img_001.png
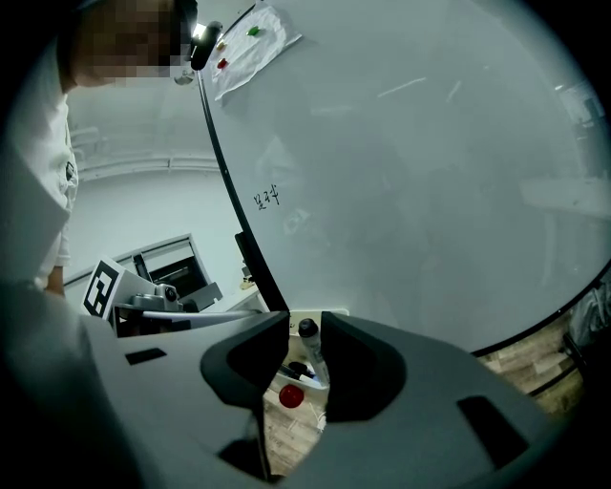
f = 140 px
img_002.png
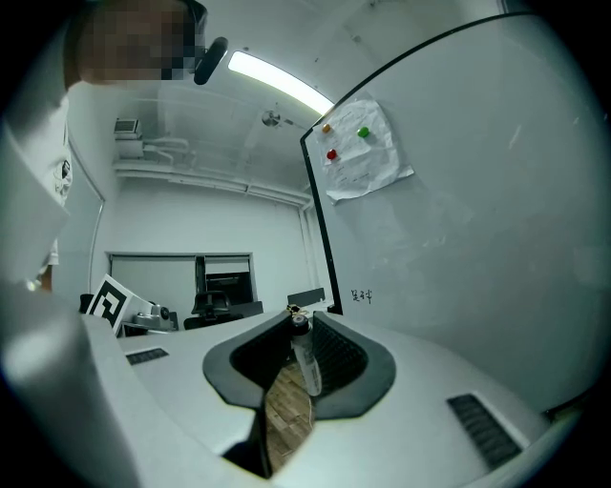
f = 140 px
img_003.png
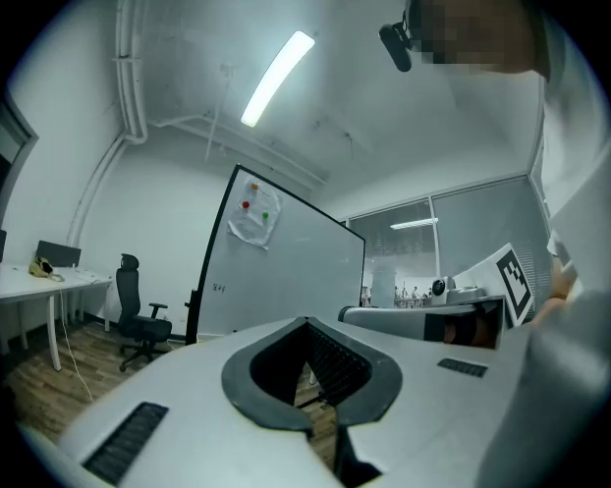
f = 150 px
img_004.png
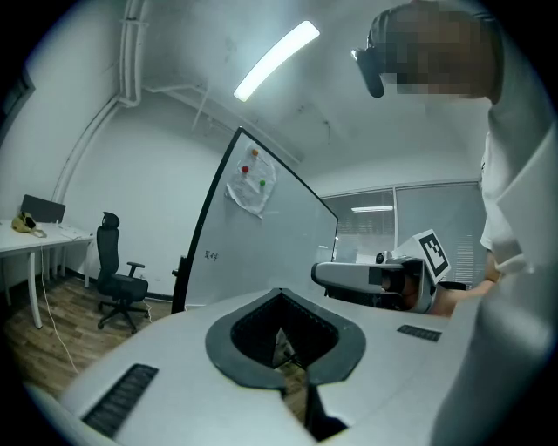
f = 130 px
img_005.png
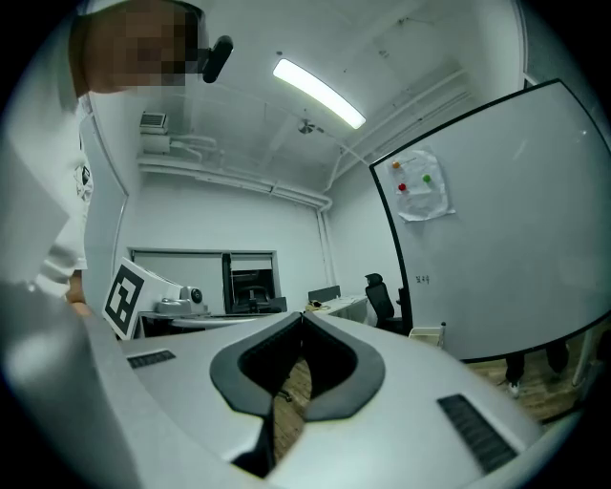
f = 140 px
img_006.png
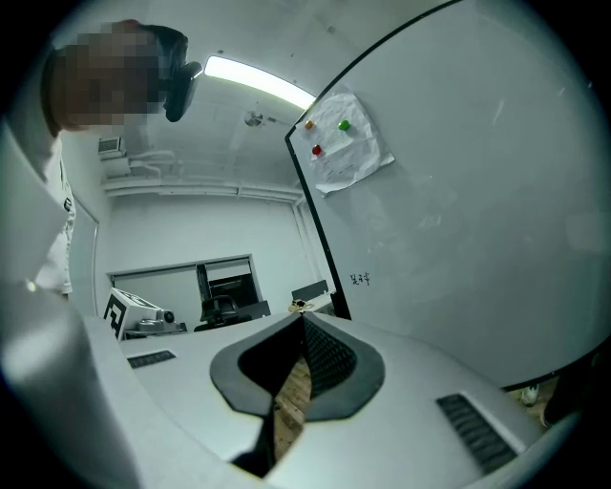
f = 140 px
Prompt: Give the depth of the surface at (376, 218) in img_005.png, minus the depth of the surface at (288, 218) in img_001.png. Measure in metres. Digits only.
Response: 2.220

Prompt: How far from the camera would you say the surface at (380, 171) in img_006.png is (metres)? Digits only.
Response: 0.263

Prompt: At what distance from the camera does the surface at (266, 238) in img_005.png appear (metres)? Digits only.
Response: 2.437

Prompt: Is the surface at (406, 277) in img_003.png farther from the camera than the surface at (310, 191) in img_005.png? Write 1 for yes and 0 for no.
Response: 0

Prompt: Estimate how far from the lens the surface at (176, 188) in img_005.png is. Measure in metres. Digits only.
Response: 1.755

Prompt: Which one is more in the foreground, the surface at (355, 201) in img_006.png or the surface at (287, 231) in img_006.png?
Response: surface at (355, 201) in img_006.png

